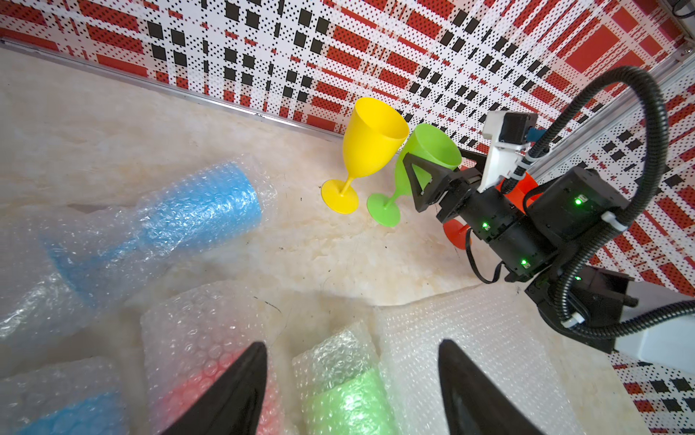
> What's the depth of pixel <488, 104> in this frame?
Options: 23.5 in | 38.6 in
23.5 in
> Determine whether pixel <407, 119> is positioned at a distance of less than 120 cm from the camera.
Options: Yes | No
Yes
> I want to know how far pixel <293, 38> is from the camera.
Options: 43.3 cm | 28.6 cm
43.3 cm
